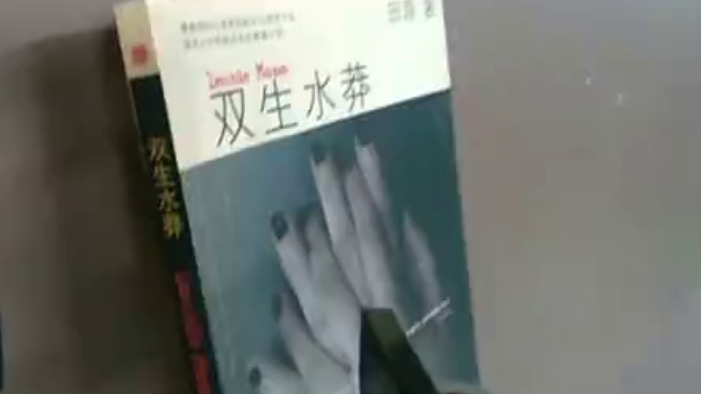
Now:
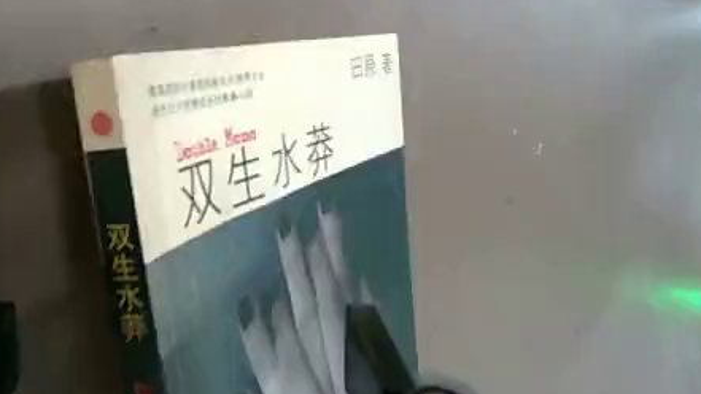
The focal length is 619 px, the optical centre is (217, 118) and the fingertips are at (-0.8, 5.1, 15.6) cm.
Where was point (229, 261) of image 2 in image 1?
[262, 180]
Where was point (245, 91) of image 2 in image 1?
[276, 30]
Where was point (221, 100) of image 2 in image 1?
[252, 38]
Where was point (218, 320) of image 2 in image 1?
[252, 228]
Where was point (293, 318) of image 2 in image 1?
[328, 236]
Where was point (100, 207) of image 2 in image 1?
[142, 127]
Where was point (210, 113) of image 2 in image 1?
[241, 49]
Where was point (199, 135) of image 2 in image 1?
[231, 67]
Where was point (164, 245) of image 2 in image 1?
[197, 158]
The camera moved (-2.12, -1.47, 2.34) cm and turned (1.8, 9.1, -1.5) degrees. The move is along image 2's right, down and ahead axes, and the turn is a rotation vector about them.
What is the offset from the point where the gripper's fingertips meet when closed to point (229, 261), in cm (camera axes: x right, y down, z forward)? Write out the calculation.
Same point in image 1: (262, 180)
Lens distortion: small
Corrected for the turn = (262, 180) rotated by (-1.8, -9.1, 1.5) degrees = (162, 200)
Disparity in x = 162 - 229 = -67 px
Pixels from centre = 162 - 217 = -55 px
Depth = (focal length * move right - pixels from centre * move ahead) / disparity = (619 * (-2.12) - (-55) * 2.34) / (-67) = (-1312.28 - (-128.7)) / (-67) = -1183.58 / (-67) = 17.7 cm
Right of the camera = (x - centre x) * depth / focal length = (229 - 217) * 17.7 / 619 = 0.3 cm
Down from the camera = (y - centre y) * depth / focal length = (261 - 118) * 17.7 / 619 = 4.1 cm
From the fingertips = (right, down, depth) - fingertips = (0.3, 4.1, 17.7) - (-0.8, 5.1, 15.6) = (1.1, -1.0, 2.1) cm
Between the fingers? no
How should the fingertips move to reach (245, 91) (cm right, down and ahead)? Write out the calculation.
Same point in image 1: (276, 30)
Lens distortion: small
Corrected for the turn = (276, 30) rotated by (-1.8, -9.1, 1.5) degrees = (179, 50)
Disparity in x = 179 - 245 = -66 px
Pixels from centre = 179 - 217 = -38 px
Depth = (focal length * move right - pixels from centre * move ahead) / disparity = (619 * (-2.12) - (-38) * 2.34) / (-66) = (-1312.28 - (-88.92)) / (-66) = -1223.36 / (-66) = 18.5 cm
Right of the camera = (x - centre x) * depth / focal length = (245 - 217) * 18.5 / 619 = 0.8 cm
Down from the camera = (y - centre y) * depth / focal length = (91 - 118) * 18.5 / 619 = -0.8 cm
From the fingertips = (right, down, depth) - fingertips = (0.8, -0.8, 18.5) - (-0.8, 5.1, 15.6) = (1.6, -5.9, 2.9) cm
Between the fingers? no
